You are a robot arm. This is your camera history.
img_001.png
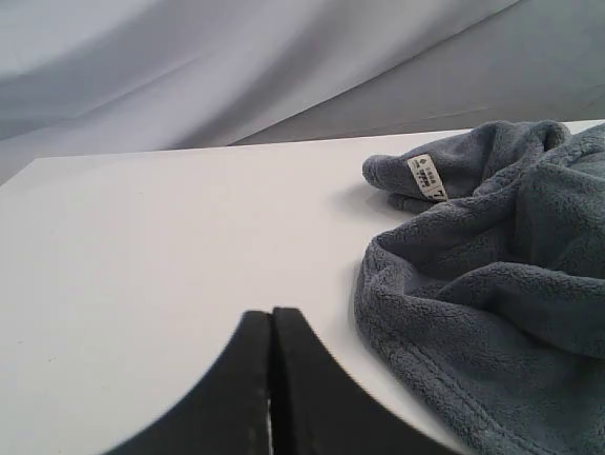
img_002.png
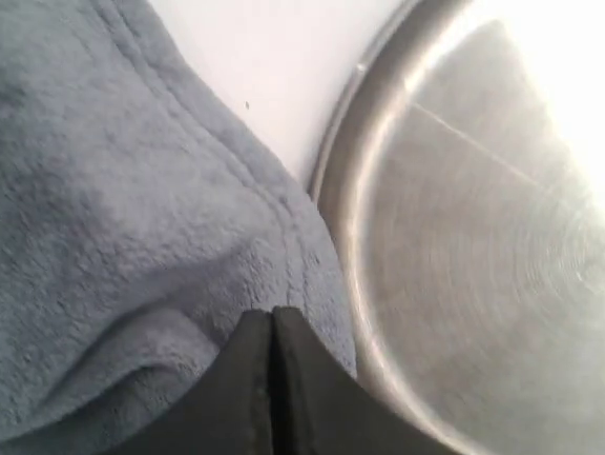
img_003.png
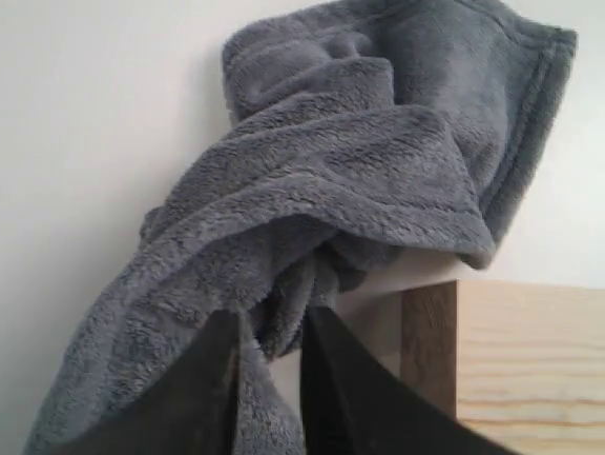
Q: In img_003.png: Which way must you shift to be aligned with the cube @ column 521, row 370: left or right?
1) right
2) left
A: 1) right
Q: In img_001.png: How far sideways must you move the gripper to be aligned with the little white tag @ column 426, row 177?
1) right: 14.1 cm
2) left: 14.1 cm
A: 1) right: 14.1 cm
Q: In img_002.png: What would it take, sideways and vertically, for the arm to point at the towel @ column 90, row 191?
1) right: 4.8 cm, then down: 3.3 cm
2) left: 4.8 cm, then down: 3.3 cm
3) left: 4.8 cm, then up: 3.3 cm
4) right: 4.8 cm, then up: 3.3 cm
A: 3) left: 4.8 cm, then up: 3.3 cm
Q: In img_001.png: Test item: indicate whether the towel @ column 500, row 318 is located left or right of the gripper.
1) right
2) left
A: 1) right
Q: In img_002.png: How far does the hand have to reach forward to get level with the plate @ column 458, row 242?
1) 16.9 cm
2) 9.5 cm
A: 2) 9.5 cm
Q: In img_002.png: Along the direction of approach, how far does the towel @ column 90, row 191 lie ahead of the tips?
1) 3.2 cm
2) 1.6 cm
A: 1) 3.2 cm
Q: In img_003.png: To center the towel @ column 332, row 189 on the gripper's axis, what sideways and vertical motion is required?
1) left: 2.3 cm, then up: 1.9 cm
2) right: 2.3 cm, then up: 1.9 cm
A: 2) right: 2.3 cm, then up: 1.9 cm
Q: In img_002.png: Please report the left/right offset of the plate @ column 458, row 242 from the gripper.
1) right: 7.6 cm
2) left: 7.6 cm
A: 1) right: 7.6 cm
